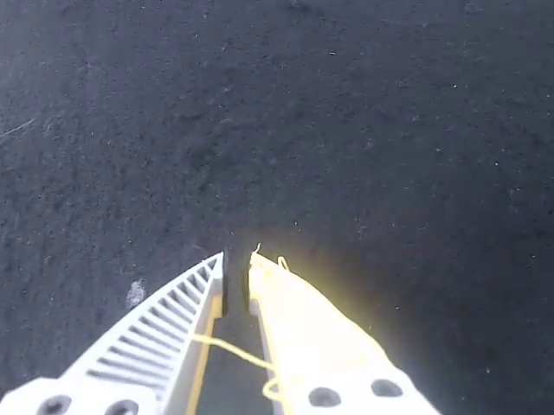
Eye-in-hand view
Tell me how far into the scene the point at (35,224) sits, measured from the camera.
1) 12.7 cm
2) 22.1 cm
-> 2
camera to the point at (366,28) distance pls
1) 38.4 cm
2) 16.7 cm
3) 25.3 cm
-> 3
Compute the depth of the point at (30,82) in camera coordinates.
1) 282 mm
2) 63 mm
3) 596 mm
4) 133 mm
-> 1
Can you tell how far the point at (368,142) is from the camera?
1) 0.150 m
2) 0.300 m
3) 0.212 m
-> 3
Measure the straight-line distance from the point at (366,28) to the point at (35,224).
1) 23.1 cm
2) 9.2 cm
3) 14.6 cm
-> 1
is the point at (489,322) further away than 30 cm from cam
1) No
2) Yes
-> 1
